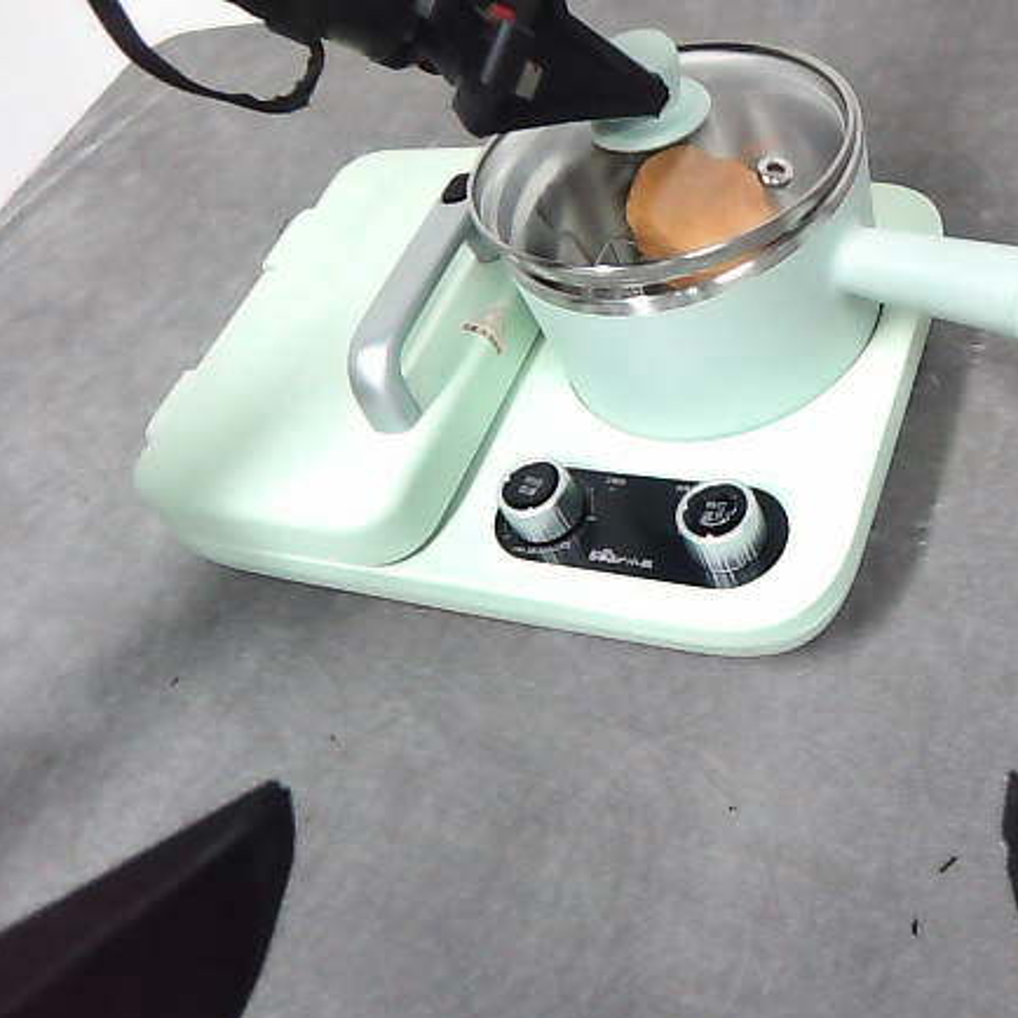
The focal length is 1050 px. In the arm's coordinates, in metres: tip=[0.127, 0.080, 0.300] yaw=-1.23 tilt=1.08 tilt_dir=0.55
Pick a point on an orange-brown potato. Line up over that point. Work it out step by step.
Orange-brown potato: pixel (700, 205)
Spot straight below the gripper: below the image
Error right in the image ≈ -0.028 m
Error up in the image ≈ 0.319 m
Image right, in the arm's axes = (cos(yaw), sin(yaw)) = (cos(-1.23), sin(-1.23)) = (0.334, -0.942)
Image up, in the arm's axes = (-sin(yaw), cos(yaw)) = (0.942, 0.334)
Move = error right · image right + error up · image up = -0.028 · (0.334, -0.942) + 0.319 · (0.942, 0.334) = (0.291, 0.133) m
Target = tip + move = (0.127, 0.080) + (0.291, 0.133) = (0.418, 0.213) m
Length of the move = √(0.291² + 0.133²) = 0.320 m
Lined up before the move (within 0.02 m)? 0.320 ≥ 0.02, so no
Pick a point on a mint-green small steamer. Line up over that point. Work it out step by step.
Mint-green small steamer: pixel (700, 353)
Spot straight below the gripper: below the image
Error right in the image ≈ -0.039 m
Error up in the image ≈ 0.272 m
Image right, in the arm's axes = (cos(yaw), sin(yaw)) = (cos(-1.23), sin(-1.23)) = (0.334, -0.942)
Image up, in the arm's axes = (-sin(yaw), cos(yaw)) = (0.942, 0.334)
Move = error right · image right + error up · image up = -0.039 · (0.334, -0.942) + 0.272 · (0.942, 0.334) = (0.243, 0.128) m
Target = tip + move = (0.127, 0.080) + (0.243, 0.128) = (0.370, 0.208) m
Length of the move = √(0.243² + 0.128²) = 0.275 m
Lined up before the move (within 0.02 m)? 0.275 ≥ 0.02, so no
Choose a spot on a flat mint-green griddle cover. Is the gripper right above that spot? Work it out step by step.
Flat mint-green griddle cover: pixel (303, 399)
Spot straight below the gripper: below the image
Error right in the image ≈ -0.241 m
Error up in the image ≈ 0.322 m
Image right, in the arm's axes = (cos(yaw), sin(yaw)) = (cos(-1.23), sin(-1.23)) = (0.334, -0.942)
Image up, in the arm's axes = (-sin(yaw), cos(yaw)) = (0.942, 0.334)
Move = error right · image right + error up · image up = -0.241 · (0.334, -0.942) + 0.322 · (0.942, 0.334) = (0.223, 0.335) m
Target = tip + move = (0.127, 0.080) + (0.223, 0.335) = (0.350, 0.415) m
Length of the move = √(0.223² + 0.335²) = 0.402 m
Lined up (within 0.02 m)? 0.402 ≥ 0.02, so no
